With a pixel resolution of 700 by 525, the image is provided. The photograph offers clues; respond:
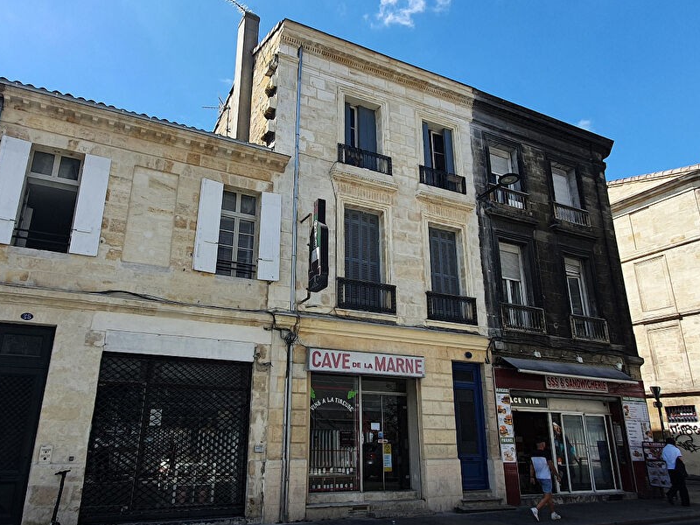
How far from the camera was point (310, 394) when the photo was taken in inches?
435

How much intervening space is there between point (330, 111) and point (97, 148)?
5.88 metres

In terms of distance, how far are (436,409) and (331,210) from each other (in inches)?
210

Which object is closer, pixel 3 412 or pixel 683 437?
pixel 3 412

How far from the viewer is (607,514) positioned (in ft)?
39.5

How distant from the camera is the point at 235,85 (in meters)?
14.7

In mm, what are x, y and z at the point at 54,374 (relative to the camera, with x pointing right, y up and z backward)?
(-5175, -1947, -8703)

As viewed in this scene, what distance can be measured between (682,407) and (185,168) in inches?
793

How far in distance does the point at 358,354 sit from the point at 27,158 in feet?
25.6

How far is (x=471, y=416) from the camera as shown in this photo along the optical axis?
42.6ft

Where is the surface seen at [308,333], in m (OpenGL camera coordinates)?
(-0.96, -1.54, -11.29)

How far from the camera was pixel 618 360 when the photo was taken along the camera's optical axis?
15878 millimetres

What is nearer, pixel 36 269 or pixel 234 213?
pixel 36 269

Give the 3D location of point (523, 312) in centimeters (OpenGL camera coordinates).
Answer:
(473, -137, -1472)

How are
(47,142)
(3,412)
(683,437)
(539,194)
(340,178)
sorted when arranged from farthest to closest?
(683,437) → (539,194) → (340,178) → (47,142) → (3,412)

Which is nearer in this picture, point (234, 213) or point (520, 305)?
point (234, 213)

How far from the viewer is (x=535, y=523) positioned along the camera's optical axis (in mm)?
10643

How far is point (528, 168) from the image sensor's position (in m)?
16.7

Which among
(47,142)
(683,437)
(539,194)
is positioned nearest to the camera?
(47,142)

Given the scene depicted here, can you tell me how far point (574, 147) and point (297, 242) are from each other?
1121 cm

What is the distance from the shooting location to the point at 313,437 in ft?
36.4

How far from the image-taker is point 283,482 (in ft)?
33.4

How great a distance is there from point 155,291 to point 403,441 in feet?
21.8
